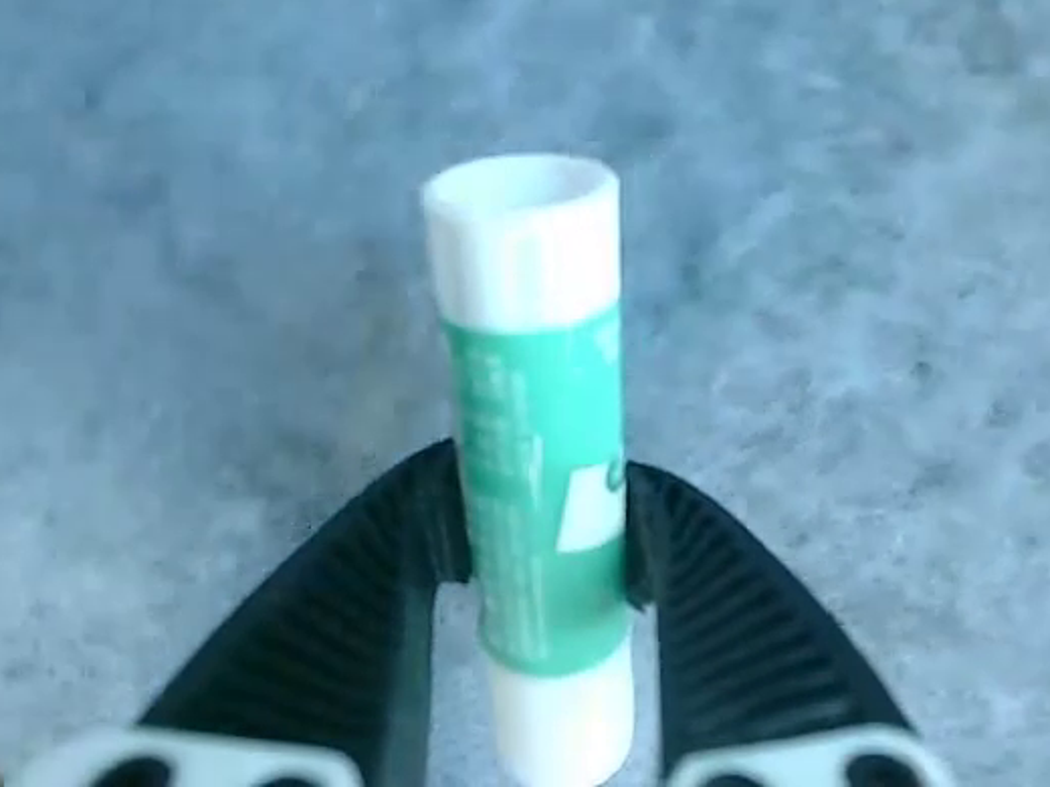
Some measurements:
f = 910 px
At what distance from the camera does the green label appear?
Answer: Around 10.2cm
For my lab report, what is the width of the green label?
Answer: Around 1.9cm
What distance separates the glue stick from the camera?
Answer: Around 9.4cm
